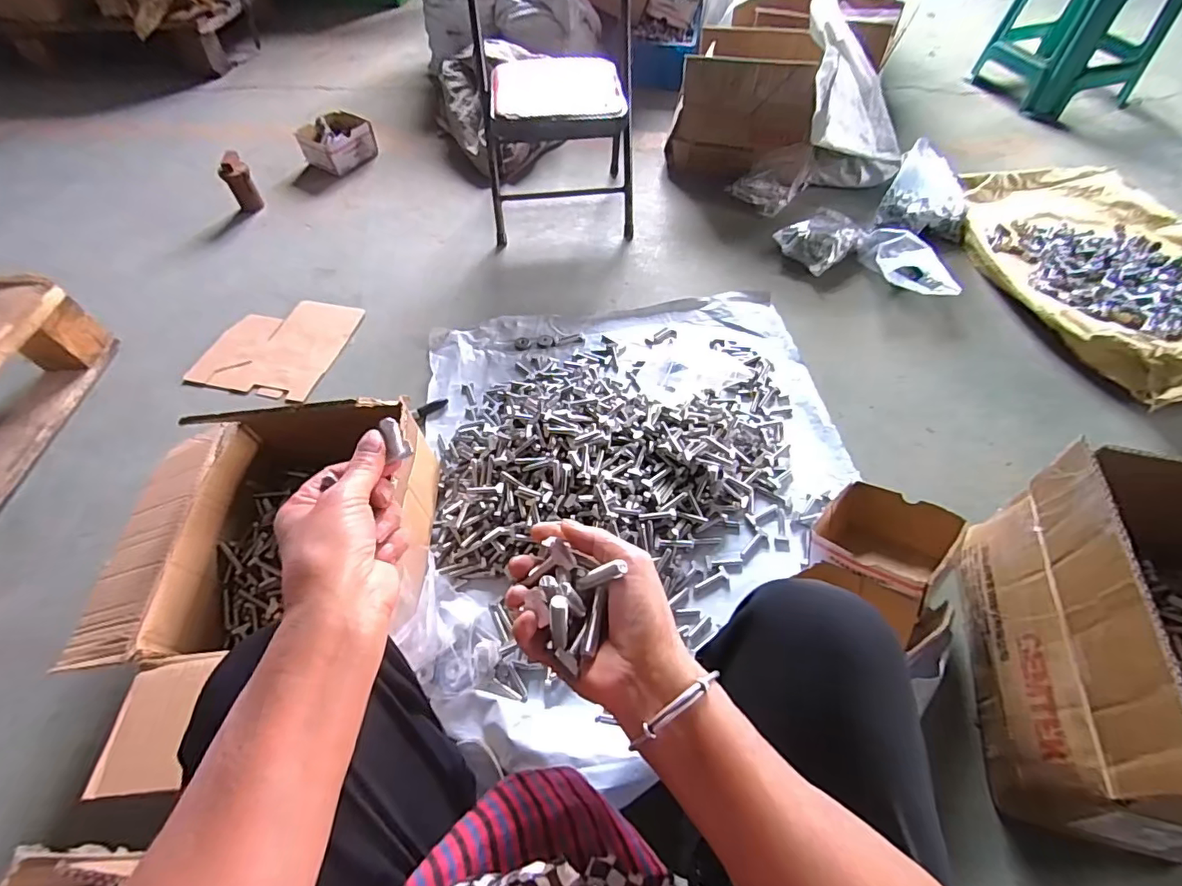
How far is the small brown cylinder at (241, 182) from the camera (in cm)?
132.3
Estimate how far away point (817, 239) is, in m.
1.126
